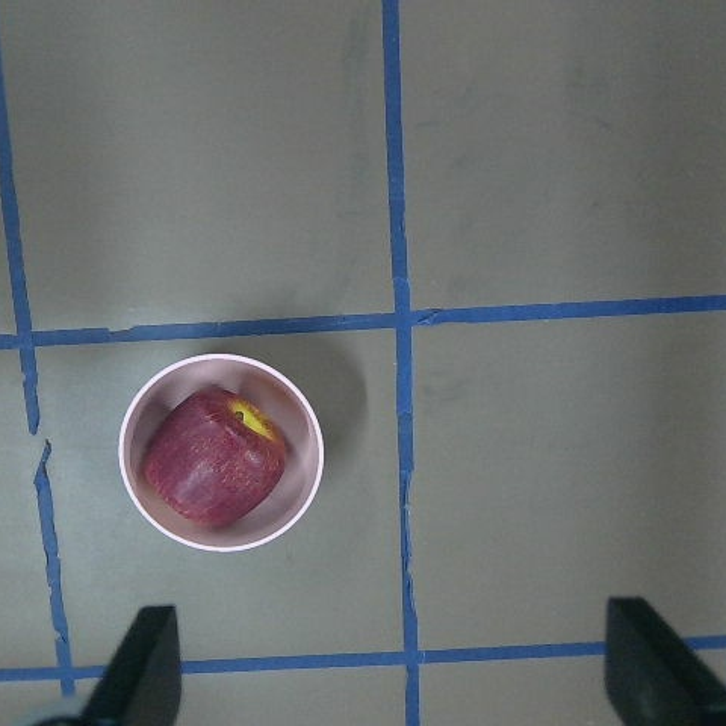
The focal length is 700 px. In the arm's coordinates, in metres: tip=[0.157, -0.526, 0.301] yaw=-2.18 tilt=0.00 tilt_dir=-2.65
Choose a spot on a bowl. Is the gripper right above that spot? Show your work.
Bowl: at (247, 377)
Going straight down, the gripper lands at: (356, 405)
Error right in the picture ≈ -0.068 m
Error up in the picture ≈ 0.022 m
Picture right, in the arm's axes = (cos(yaw), sin(yaw)) = (cos(-2.18), sin(-2.18)) = (-0.572, -0.820)
Picture up, in the arm's axes = (-sin(yaw), cos(yaw)) = (0.820, -0.572)
Move = error right · picture right + error up · picture up = -0.068 · (-0.572, -0.820) + 0.022 · (0.820, -0.572) = (0.057, 0.043) m
Target = tip + move = (0.157, -0.526) + (0.057, 0.043) = (0.214, -0.483) m
Length of the move = √(0.057² + 0.043²) = 0.071 m
Lined up (within 0.02 m)? 0.071 ≥ 0.02, so no
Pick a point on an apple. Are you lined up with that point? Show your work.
Apple: at (217, 452)
Going straight down, the gripper lands at: (356, 405)
Error right in the picture ≈ -0.083 m
Error up in the picture ≈ -0.018 m
Picture right, in the arm's axes = (cos(yaw), sin(yaw)) = (cos(-2.18), sin(-2.18)) = (-0.572, -0.820)
Picture up, in the arm's axes = (-sin(yaw), cos(yaw)) = (0.820, -0.572)
Move = error right · picture right + error up · picture up = -0.083 · (-0.572, -0.820) + (-0.018) · (0.820, -0.572) = (0.033, 0.078) m
Target = tip + move = (0.157, -0.526) + (0.033, 0.078) = (0.190, -0.448) m
Length of the move = √(0.033² + 0.078²) = 0.085 m
Lined up (within 0.02 m)? 0.085 ≥ 0.02, so no
